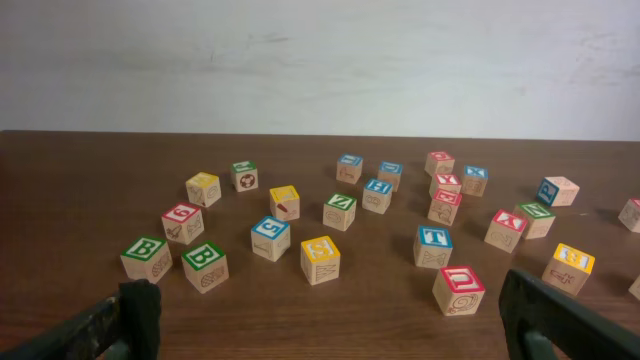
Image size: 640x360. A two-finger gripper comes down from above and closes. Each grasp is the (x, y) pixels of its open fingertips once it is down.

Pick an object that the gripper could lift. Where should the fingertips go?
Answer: [[166, 292], [235, 252]]

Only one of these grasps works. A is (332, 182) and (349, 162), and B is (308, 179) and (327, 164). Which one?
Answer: A

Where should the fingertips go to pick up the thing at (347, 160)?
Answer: [[328, 182], [371, 169]]

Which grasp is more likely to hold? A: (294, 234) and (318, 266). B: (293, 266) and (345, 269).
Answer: B

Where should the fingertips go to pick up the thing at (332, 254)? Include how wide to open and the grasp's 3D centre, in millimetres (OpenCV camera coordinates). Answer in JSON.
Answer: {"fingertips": [[294, 274], [342, 259]], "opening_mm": 53, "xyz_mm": [-1, 86, 324]}

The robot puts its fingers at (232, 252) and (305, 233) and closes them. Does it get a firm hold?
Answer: Yes

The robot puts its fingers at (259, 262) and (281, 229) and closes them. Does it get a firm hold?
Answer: Yes

